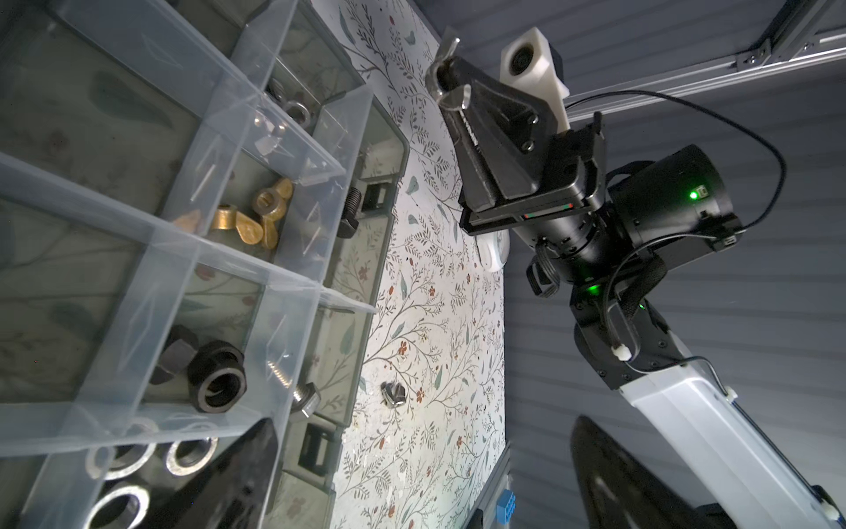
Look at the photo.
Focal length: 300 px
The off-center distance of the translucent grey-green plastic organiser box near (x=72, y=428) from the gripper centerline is 0.122 metres to the left.
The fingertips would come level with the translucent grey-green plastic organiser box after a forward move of 0.009 metres.
